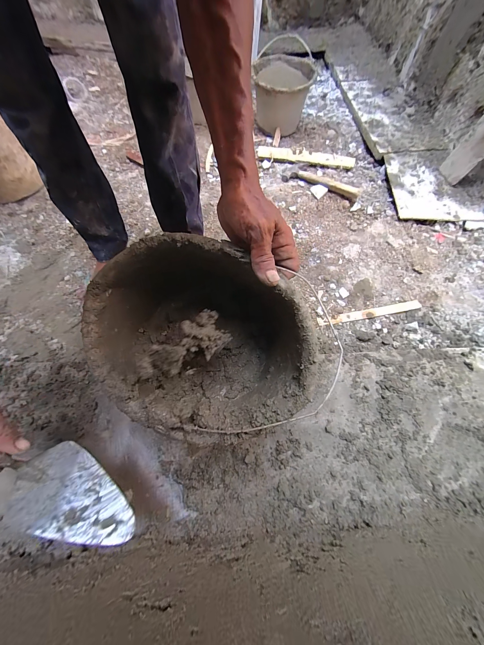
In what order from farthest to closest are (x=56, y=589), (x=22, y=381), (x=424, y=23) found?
(x=424, y=23) > (x=22, y=381) > (x=56, y=589)

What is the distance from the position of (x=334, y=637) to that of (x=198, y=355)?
0.938 ft

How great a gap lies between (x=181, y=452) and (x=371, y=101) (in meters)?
1.734

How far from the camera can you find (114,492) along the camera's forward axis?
301mm

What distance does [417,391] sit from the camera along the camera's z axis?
530 millimetres

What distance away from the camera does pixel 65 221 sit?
0.865m

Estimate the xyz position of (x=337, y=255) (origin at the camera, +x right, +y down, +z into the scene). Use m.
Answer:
(0.315, -0.221, 0.799)

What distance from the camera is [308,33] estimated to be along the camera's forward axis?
1.615m

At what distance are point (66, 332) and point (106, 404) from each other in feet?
1.015

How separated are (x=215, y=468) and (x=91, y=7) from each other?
2681 millimetres

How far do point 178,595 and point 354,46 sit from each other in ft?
8.060

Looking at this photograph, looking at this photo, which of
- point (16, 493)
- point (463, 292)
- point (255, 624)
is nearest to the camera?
point (255, 624)

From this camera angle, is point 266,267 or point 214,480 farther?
point 214,480

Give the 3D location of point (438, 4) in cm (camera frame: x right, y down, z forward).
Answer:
(85.4, -138.5, 105.7)

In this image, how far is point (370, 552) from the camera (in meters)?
0.297

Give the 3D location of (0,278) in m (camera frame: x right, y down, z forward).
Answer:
(-0.736, -0.134, 0.739)

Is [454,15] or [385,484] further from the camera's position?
[454,15]

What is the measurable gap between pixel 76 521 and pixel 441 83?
182.6 centimetres

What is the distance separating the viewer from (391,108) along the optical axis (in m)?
1.182

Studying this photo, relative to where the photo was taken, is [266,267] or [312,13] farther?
[312,13]

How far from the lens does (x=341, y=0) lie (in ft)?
5.026

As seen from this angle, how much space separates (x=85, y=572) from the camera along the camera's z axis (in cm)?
28.5

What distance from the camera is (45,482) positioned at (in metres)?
0.295
